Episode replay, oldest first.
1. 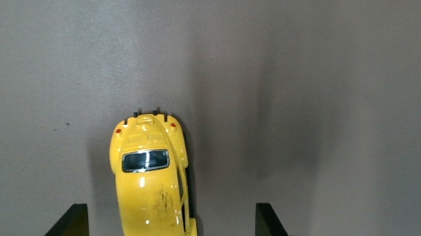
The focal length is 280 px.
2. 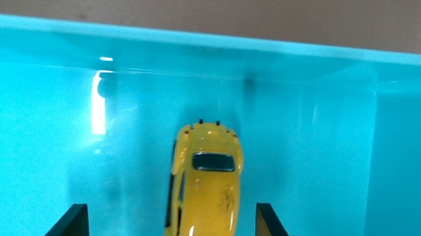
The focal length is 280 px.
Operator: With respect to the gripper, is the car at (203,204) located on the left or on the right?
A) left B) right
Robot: B)
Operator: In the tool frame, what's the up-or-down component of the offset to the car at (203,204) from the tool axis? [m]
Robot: Up: 0.007 m.
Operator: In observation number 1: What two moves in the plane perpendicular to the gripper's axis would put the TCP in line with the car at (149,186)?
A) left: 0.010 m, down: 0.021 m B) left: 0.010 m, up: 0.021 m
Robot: B)
